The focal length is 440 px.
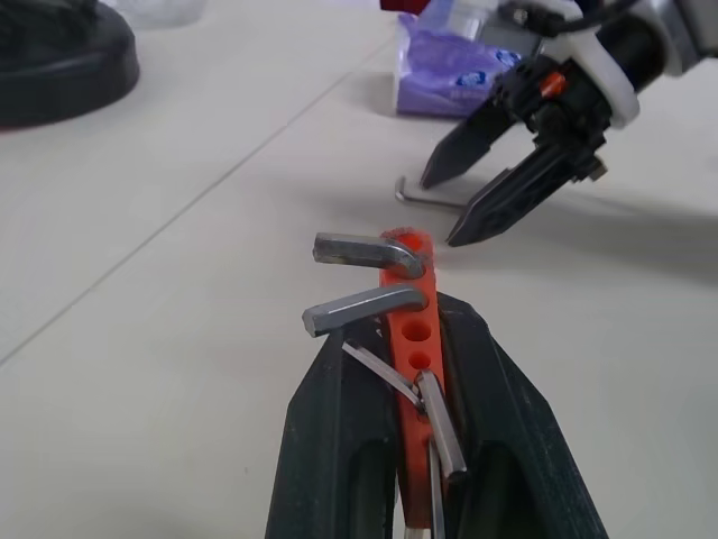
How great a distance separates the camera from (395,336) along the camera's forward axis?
0.07m

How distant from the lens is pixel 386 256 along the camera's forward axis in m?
0.07

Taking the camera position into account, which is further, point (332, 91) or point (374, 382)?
point (332, 91)

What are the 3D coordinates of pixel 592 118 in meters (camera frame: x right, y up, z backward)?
(0.112, 0.074, -0.210)

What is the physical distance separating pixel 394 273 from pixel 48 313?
206 millimetres

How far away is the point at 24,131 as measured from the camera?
0.33 metres

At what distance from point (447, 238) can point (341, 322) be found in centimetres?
18.8

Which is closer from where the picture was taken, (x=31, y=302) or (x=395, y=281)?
(x=395, y=281)

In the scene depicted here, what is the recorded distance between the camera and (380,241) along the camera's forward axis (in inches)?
2.85

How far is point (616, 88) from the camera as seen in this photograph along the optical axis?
0.20 meters

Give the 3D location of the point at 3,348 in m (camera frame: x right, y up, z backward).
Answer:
(-0.159, -0.035, -0.195)

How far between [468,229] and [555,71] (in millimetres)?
88

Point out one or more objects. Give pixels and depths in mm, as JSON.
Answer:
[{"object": "hex key holder", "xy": [411, 336], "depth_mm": 74}]

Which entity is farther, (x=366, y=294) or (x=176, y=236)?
(x=176, y=236)

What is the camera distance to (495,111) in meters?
0.25

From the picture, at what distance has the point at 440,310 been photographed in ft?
0.26

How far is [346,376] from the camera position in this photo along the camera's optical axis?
67 mm

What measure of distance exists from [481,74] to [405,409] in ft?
1.16
